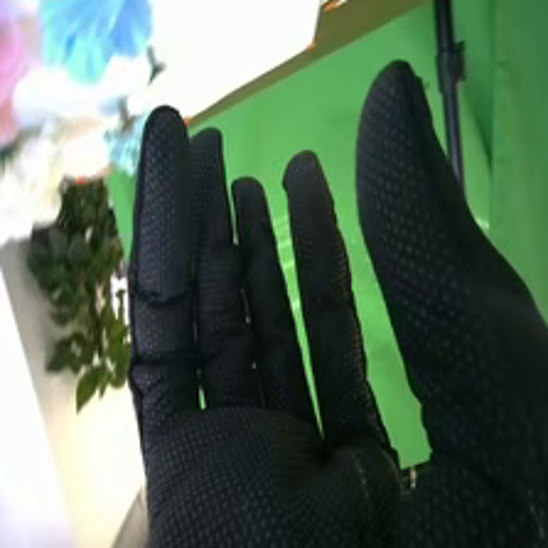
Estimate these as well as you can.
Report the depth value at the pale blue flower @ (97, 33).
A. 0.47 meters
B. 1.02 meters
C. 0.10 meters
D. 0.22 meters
C
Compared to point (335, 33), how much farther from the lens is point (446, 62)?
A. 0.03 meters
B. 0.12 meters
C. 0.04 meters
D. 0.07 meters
D
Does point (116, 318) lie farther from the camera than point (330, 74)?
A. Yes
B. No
A
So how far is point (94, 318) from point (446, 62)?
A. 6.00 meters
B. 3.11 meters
B
